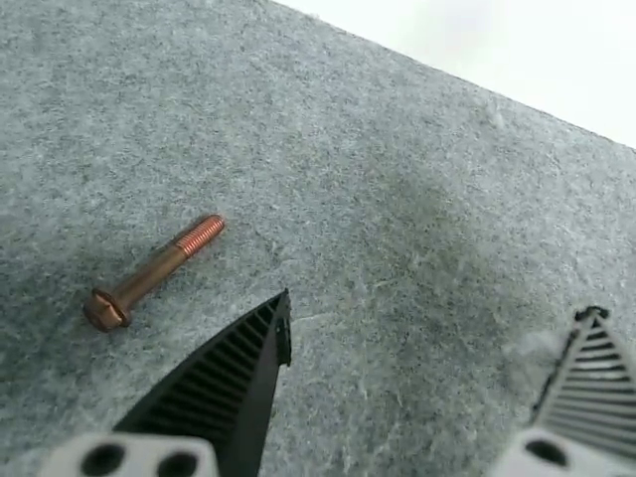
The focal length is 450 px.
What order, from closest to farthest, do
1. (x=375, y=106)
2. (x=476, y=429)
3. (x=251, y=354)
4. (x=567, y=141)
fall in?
(x=251, y=354), (x=476, y=429), (x=375, y=106), (x=567, y=141)

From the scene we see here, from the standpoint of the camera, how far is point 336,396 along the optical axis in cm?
20.7

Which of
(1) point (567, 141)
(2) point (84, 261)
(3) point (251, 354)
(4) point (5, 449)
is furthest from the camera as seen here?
(1) point (567, 141)

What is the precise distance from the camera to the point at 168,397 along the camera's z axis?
0.088 metres

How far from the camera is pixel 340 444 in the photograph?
0.648 ft

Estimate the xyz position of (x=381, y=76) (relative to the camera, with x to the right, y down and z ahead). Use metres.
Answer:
(0.047, -0.122, 0.337)

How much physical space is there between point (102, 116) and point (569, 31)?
32.7cm

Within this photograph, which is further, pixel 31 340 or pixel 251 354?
pixel 31 340

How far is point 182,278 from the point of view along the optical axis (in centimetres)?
20.9

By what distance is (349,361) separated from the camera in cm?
21.8

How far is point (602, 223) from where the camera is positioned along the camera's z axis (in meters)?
0.345

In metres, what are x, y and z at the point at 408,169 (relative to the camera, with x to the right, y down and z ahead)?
(0.060, -0.046, 0.299)

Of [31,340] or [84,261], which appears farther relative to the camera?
[84,261]

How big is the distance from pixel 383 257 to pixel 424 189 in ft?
0.221

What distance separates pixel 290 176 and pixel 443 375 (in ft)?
0.450

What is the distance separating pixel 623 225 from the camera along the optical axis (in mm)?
353

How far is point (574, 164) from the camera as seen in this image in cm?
36.8

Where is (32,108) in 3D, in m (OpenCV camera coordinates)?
(-0.144, -0.065, 0.226)

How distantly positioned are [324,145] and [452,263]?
0.108 metres

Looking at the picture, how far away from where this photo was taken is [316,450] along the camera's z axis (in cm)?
19.3

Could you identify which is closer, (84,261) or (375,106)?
(84,261)

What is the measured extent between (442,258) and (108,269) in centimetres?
18.2
